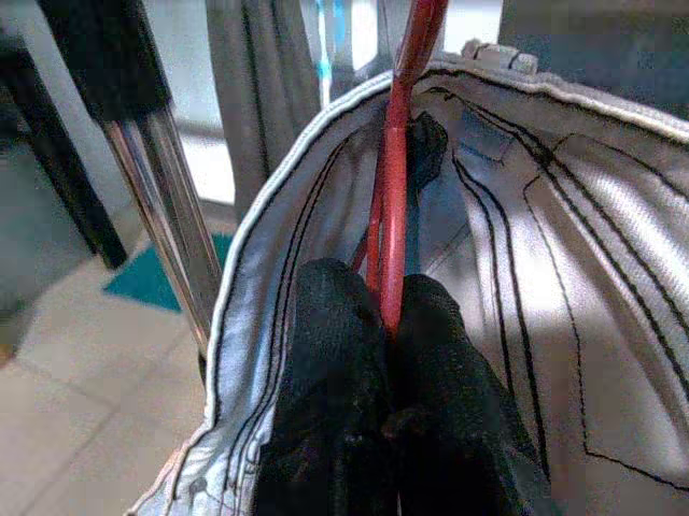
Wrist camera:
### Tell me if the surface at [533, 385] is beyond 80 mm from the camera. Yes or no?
Yes

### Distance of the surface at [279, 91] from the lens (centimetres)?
Roughly 90.6 cm.

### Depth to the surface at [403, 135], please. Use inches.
3.1 in, roughly.

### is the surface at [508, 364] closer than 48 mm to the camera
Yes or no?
No

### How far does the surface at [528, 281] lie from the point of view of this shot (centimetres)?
About 10.9 cm.

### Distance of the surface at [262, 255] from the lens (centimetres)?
Depth: 9.7 cm.

